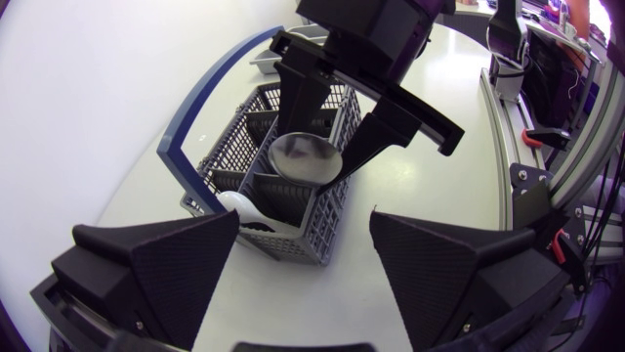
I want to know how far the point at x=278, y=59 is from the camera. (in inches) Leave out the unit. 22.1
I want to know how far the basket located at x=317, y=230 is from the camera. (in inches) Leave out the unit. 7.4
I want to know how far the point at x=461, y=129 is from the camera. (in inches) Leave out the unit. 4.3
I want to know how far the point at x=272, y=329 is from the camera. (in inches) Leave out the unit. 8.2
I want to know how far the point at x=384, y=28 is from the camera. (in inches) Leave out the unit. 3.3
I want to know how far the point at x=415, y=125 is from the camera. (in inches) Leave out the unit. 4.7
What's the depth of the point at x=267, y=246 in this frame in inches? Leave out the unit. 8.2
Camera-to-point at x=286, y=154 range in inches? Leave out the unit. 5.2
